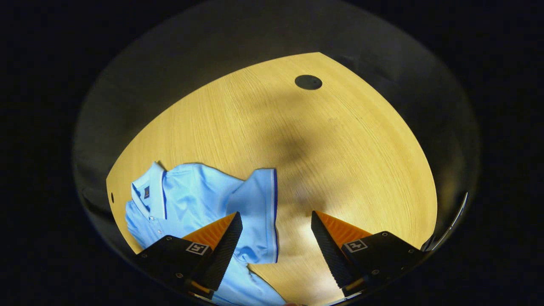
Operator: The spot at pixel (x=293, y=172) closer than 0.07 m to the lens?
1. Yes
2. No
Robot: 2
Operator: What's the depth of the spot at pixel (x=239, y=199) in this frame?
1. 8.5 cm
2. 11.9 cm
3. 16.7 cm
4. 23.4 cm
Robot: 3
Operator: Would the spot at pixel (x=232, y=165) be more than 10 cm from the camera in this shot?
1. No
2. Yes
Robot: 2
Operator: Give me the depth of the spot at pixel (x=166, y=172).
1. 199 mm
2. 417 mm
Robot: 1
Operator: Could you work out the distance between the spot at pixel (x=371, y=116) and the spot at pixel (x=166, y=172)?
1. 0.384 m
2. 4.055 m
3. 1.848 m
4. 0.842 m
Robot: 1
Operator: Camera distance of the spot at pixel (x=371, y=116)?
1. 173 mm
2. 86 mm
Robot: 1
